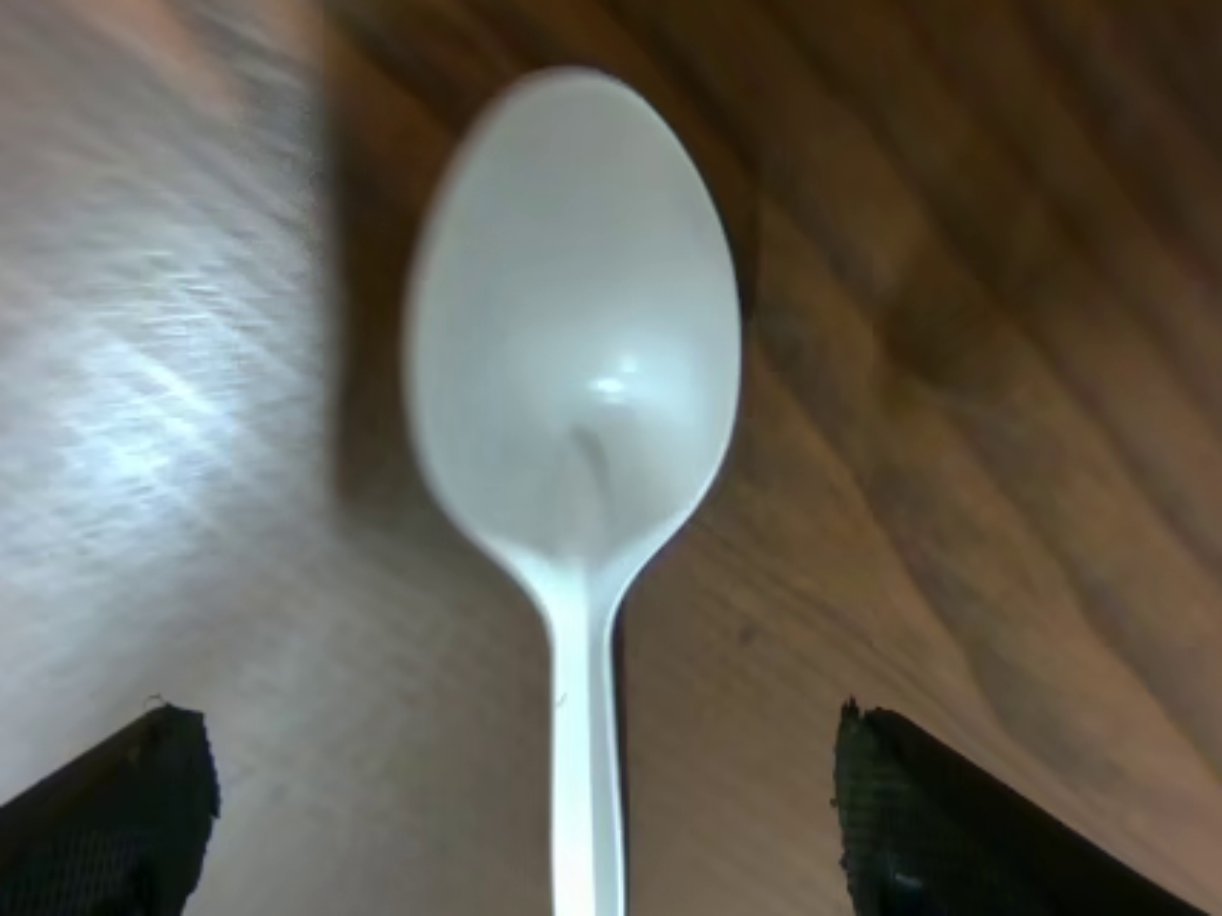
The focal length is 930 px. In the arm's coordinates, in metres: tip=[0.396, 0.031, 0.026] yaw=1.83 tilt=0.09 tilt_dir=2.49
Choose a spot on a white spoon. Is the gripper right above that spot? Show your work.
White spoon: at (573, 319)
Spot straight below the gripper: (488, 568)
Offset right in the picture ≈ 0.010 m
Offset up in the picture ≈ 0.037 m
Picture right, in the arm's axes = (cos(yaw), sin(yaw)) = (cos(1.83), sin(1.83)) = (-0.256, 0.967)
Picture up, in the arm's axes = (-sin(yaw), cos(yaw)) = (-0.967, -0.256)
Move = offset right × picture right + offset up × picture up = 0.010 × (-0.256, 0.967) + 0.037 × (-0.967, -0.256) = (-0.038, 0.000) m
Goal = tip + move = (0.396, 0.031) + (-0.038, 0.000) = (0.358, 0.031) m
Distance to move = √((-0.038)² + 0.000²) = 0.038 m
Lined up (within 0.02 m)? 0.038 ≥ 0.02, so no
